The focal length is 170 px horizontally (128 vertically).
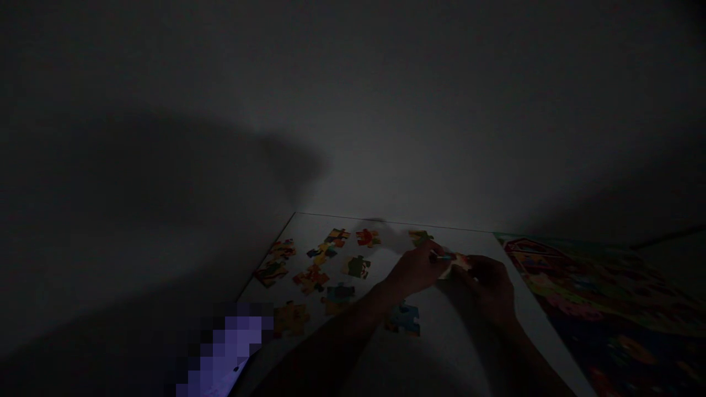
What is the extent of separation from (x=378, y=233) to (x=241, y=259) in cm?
34.5

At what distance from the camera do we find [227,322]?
0.864ft

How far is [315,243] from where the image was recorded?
0.440 m

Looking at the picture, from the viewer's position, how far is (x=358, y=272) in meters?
0.377

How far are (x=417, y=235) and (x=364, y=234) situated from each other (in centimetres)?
14.3

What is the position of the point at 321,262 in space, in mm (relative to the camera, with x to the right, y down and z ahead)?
(-66, 193, 398)

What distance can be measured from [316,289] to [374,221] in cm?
26.6

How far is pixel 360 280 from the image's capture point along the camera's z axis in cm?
36.2

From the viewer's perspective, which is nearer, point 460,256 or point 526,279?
point 460,256

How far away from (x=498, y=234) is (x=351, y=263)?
433 mm

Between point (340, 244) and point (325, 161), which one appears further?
point (325, 161)

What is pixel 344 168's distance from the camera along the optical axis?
493 mm

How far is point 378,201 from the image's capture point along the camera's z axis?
1.641 ft

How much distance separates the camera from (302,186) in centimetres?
49.0

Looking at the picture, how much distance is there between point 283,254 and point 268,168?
30.1cm

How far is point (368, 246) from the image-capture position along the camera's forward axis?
43.7cm

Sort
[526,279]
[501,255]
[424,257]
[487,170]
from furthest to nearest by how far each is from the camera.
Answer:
1. [487,170]
2. [501,255]
3. [526,279]
4. [424,257]

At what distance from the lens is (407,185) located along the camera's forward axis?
0.494m

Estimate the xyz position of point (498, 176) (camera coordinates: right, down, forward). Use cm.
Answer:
(43.3, -8.7, 49.9)

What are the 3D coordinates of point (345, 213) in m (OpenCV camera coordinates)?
(-0.015, 0.056, 0.512)

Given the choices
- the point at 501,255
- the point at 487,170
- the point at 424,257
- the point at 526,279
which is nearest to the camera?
the point at 424,257

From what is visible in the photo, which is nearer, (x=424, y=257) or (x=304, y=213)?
(x=424, y=257)

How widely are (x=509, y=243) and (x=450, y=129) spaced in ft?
1.464
